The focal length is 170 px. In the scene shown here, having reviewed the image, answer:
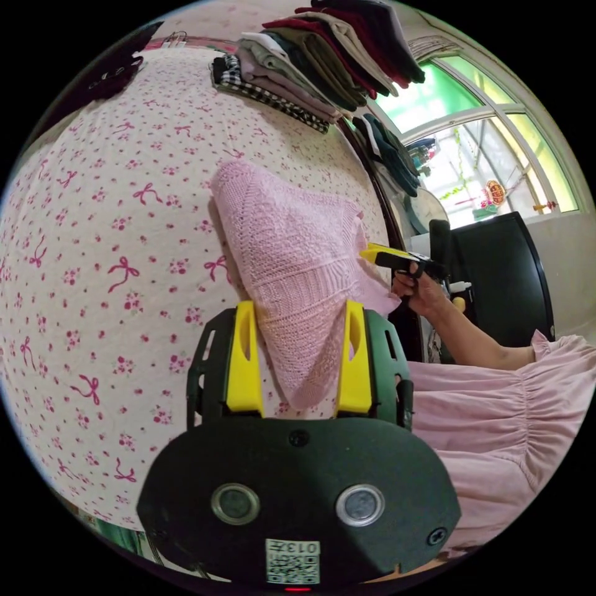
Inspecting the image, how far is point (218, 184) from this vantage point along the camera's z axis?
4.92 inches
